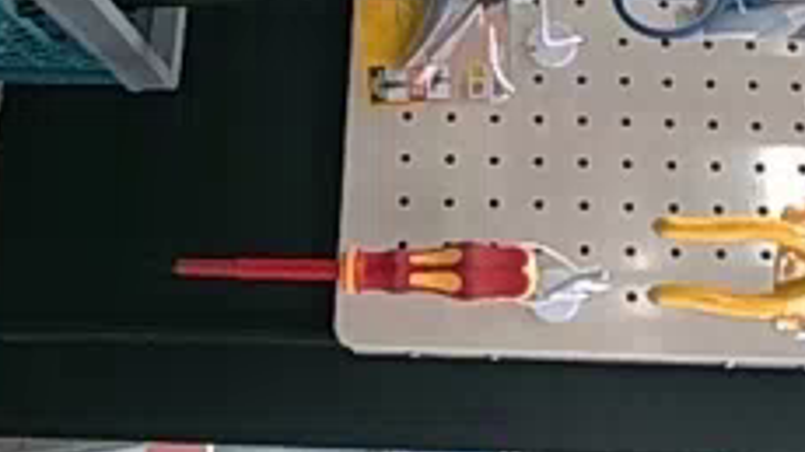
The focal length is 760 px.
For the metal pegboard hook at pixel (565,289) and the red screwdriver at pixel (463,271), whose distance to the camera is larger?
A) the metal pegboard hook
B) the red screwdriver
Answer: A
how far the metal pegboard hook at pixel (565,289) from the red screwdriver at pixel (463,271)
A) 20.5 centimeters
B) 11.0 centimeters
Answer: B
